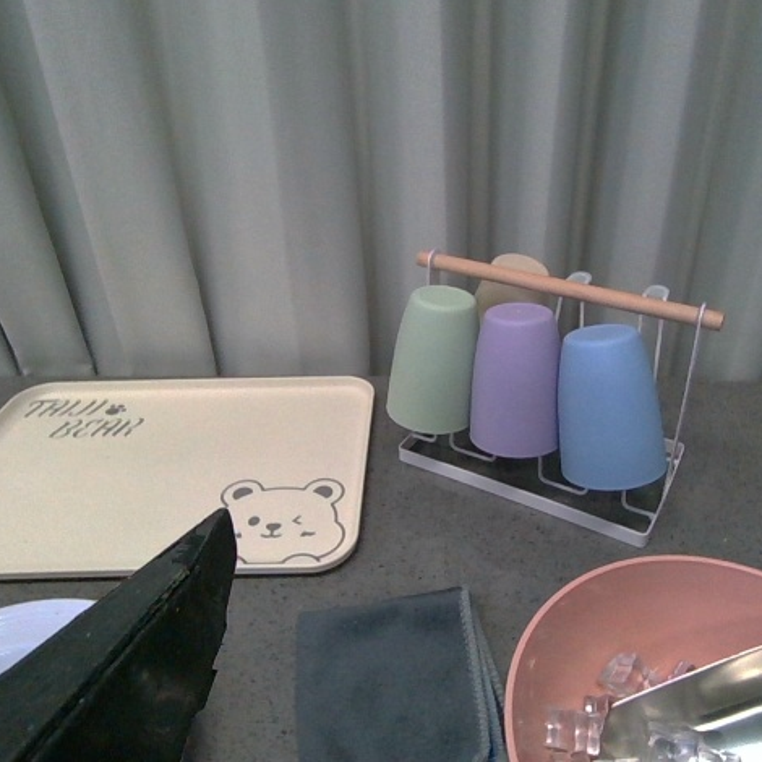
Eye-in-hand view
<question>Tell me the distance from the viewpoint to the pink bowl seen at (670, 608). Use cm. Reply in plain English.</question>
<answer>Looks like 36.8 cm.</answer>
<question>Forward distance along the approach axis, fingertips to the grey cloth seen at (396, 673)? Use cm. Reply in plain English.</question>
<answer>17.9 cm more.</answer>
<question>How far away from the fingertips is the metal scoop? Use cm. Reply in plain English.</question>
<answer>roughly 28.9 cm</answer>
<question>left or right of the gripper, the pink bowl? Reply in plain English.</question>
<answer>My answer: right.</answer>
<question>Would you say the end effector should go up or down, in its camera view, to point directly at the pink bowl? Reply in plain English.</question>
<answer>Down.</answer>
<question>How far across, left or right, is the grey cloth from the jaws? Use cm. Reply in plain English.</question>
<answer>Maybe 3.3 cm left.</answer>
